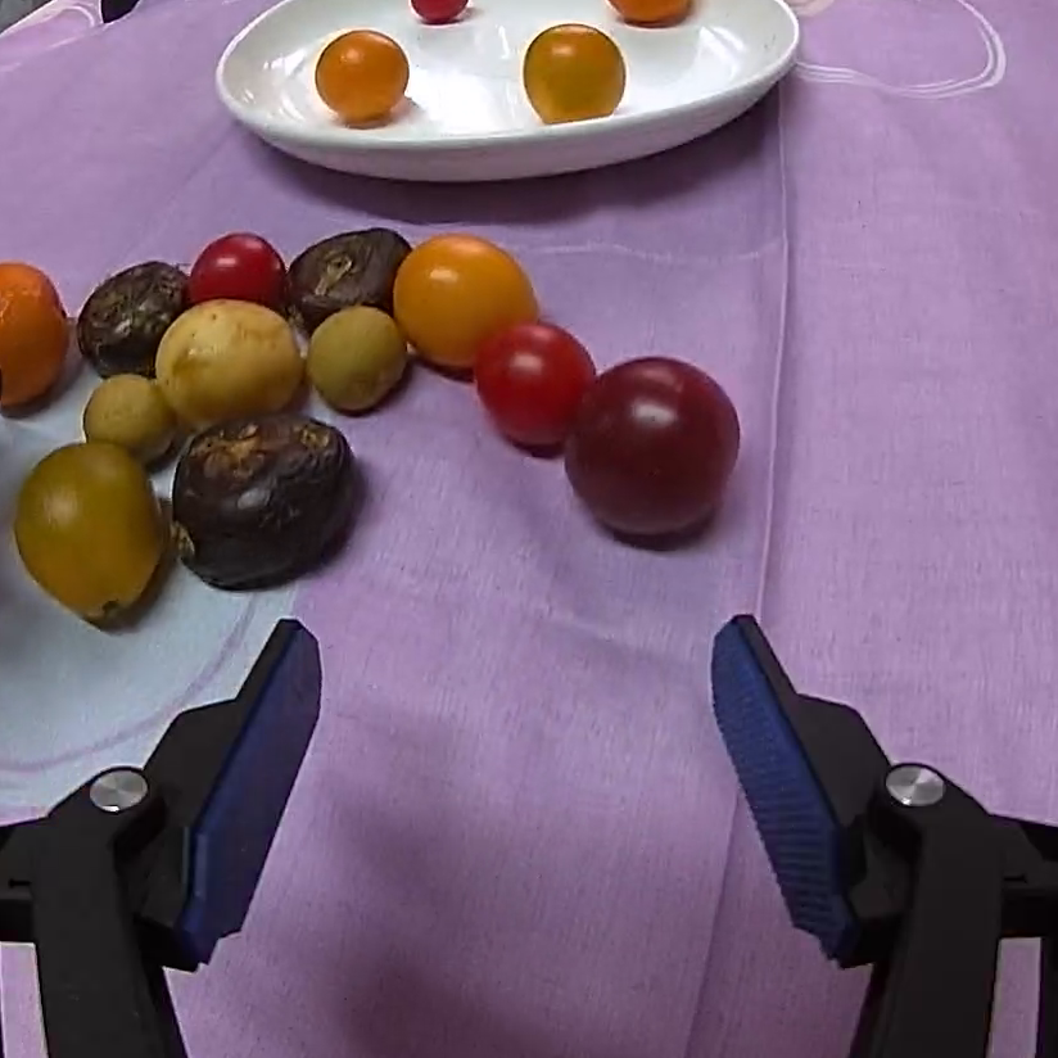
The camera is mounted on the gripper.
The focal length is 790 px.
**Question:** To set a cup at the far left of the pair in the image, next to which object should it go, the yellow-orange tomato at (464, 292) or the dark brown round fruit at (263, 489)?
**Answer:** the dark brown round fruit

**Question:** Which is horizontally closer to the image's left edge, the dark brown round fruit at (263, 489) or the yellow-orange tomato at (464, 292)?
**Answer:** the dark brown round fruit

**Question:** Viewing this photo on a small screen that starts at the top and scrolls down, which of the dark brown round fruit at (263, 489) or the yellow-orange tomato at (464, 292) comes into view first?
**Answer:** the yellow-orange tomato

